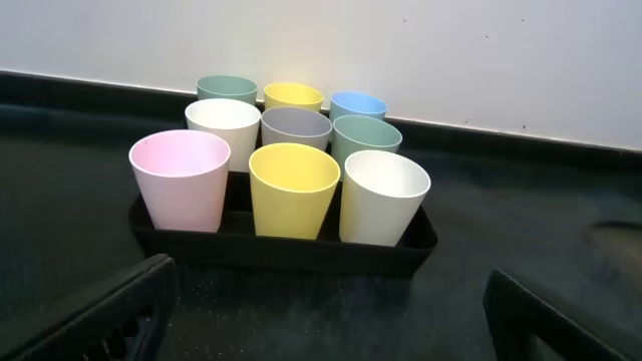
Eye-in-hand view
[request] Now find how far the spot at (24,70) is from the spot at (295,157). Give it in cm. Just the number.
[reply] 44.3
[request] how far away is the spot at (107,252) from the spot at (455,187)
Give it in cm. Just the number.
[reply] 43.4
[request] Could you figure out which of the spot at (455,187) and the spot at (295,157) is farther away?
[reply] spot at (455,187)
[request] Find the depth of the spot at (591,111). Give it in cm. Just the number.
[reply] 52.9
[request] Range to the spot at (233,306), in cm? Just the number.
[reply] 25.0
[request] Is it the spot at (209,224) or the spot at (24,70) that's closer to the camera?
[reply] spot at (209,224)
